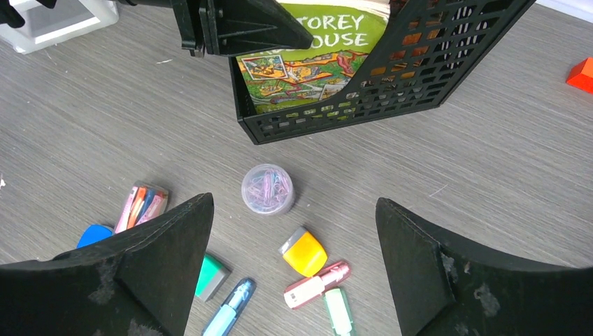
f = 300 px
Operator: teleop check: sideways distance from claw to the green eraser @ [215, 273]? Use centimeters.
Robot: 9.8 centimeters left
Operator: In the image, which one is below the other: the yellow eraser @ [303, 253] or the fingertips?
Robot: the yellow eraser @ [303, 253]
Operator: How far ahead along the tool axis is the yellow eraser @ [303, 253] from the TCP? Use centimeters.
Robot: 6.9 centimeters
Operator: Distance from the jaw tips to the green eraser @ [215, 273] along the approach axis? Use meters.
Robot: 0.052 meters
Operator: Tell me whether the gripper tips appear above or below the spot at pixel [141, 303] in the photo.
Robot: above
